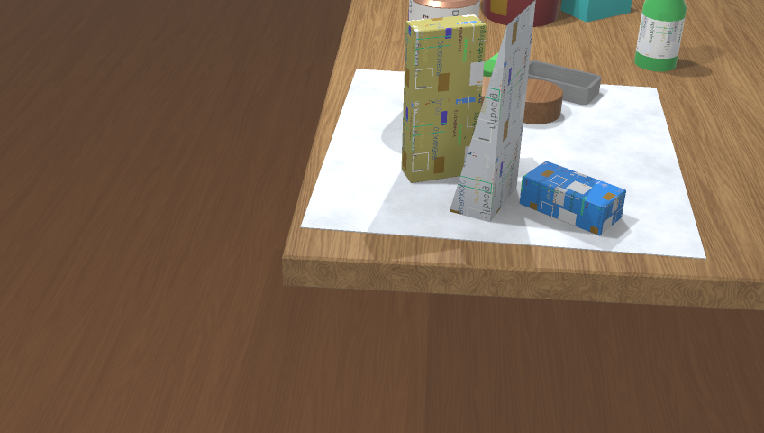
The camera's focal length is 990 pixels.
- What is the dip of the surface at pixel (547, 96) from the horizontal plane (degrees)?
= 1
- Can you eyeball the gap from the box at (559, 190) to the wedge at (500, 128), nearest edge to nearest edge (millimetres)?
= 12
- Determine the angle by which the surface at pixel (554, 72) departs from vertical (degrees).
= 0
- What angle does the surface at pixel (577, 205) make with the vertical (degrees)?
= 0
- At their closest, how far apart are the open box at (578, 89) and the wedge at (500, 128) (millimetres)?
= 191
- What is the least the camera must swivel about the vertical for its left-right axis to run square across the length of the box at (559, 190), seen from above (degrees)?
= 51
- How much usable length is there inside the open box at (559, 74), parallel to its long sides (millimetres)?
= 72
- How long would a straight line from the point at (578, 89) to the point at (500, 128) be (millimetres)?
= 258
